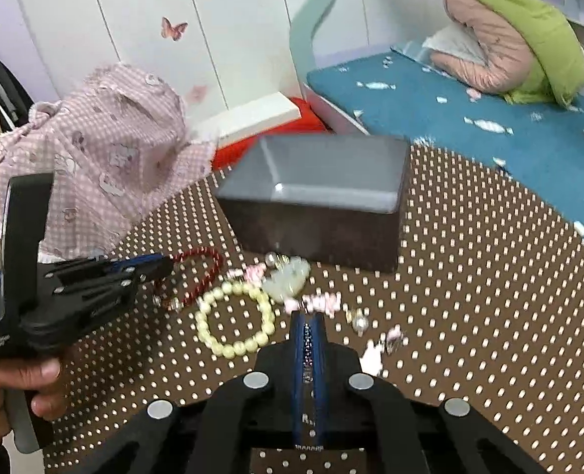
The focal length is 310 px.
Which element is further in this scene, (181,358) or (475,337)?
(181,358)

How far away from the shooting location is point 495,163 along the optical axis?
686 millimetres

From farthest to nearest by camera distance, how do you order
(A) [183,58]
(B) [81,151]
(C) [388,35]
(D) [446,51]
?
(C) [388,35] > (A) [183,58] > (D) [446,51] > (B) [81,151]

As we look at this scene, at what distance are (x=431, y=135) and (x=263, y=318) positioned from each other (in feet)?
2.718

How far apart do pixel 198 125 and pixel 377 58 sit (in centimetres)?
95.7

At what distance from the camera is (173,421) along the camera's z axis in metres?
0.062

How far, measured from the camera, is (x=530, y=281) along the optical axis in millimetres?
189

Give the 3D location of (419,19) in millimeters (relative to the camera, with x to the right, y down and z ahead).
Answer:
(689, -1216, 1282)

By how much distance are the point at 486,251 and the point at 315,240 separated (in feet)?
0.474

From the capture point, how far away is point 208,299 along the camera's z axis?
250 mm

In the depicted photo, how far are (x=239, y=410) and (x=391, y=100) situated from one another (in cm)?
116.6

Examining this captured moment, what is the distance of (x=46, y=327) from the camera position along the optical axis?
0.126 meters

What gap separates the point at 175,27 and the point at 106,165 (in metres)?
0.782

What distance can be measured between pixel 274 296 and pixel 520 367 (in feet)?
0.633

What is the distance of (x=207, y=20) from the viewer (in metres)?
1.084

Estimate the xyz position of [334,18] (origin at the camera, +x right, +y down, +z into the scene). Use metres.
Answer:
(0.196, -1.066, 1.216)

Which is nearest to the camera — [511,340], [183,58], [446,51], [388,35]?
[511,340]

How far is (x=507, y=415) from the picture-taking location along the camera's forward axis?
134mm

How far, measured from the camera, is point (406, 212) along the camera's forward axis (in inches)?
10.56

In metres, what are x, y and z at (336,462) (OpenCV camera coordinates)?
(0.025, 0.136, 0.149)

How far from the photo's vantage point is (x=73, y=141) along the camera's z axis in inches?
24.36

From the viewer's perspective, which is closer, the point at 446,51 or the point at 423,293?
the point at 423,293

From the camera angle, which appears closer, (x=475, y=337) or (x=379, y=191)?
(x=475, y=337)
